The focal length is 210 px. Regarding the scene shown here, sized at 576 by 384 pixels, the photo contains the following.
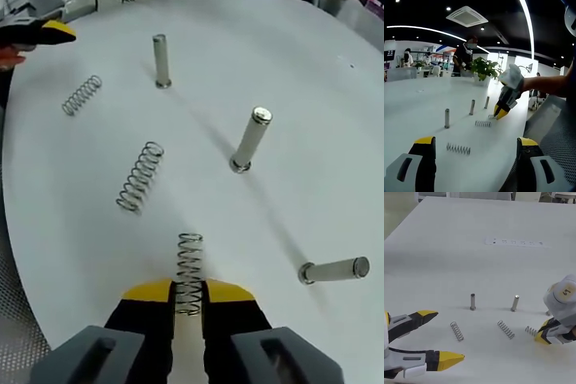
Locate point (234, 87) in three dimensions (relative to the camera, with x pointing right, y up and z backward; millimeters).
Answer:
(46, 111, -195)

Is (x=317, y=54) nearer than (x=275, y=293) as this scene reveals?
No

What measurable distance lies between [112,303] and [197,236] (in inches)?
2.89

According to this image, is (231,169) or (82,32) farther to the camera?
(82,32)

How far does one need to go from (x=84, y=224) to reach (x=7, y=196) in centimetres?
10.1

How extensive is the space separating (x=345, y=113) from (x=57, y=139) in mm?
334

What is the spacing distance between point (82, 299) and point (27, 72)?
368mm

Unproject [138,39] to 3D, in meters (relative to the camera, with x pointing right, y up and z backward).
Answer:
(-0.077, 0.231, -0.242)

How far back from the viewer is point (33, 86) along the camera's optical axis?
0.670 ft

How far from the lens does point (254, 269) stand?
0.126m

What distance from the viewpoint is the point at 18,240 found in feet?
0.407

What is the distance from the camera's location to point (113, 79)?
19.8cm

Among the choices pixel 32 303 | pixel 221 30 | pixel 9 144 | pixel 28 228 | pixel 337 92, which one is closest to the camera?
pixel 32 303

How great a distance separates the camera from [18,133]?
0.168 meters

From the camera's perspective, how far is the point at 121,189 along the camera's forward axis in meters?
0.145

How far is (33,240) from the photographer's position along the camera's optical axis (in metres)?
0.126

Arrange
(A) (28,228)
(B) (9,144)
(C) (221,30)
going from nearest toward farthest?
(A) (28,228), (B) (9,144), (C) (221,30)

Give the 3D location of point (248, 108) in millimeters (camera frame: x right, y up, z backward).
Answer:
(55, 80, -182)

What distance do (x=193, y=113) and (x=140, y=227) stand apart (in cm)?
11.0

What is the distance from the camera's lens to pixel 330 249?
0.431 ft

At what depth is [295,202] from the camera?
14.6cm

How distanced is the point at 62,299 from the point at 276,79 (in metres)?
0.304

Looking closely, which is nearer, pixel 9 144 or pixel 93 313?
pixel 93 313
